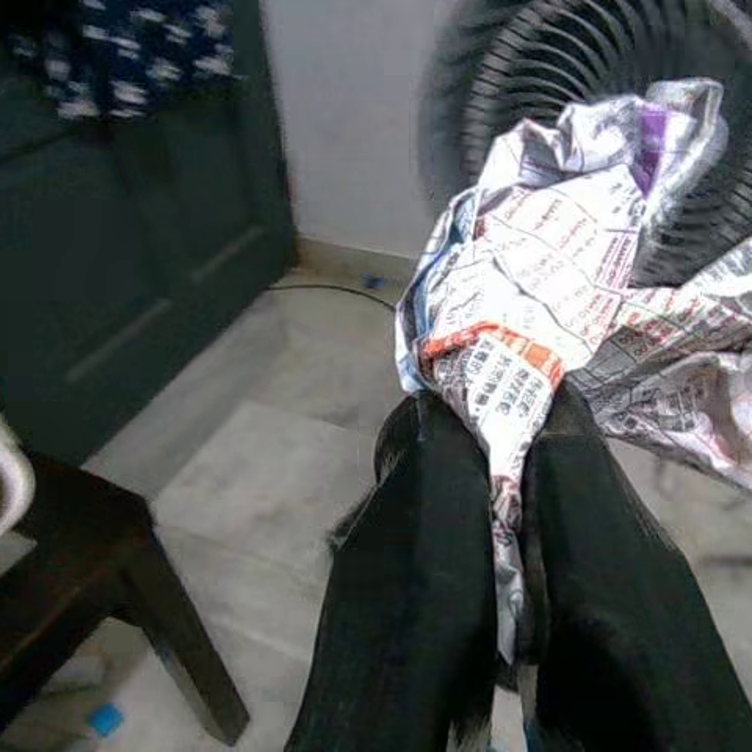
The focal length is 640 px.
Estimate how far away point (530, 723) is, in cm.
6.4
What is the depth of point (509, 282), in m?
0.091
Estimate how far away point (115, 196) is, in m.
0.999
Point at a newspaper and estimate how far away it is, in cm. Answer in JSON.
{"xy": [530, 293], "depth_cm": 9.0}
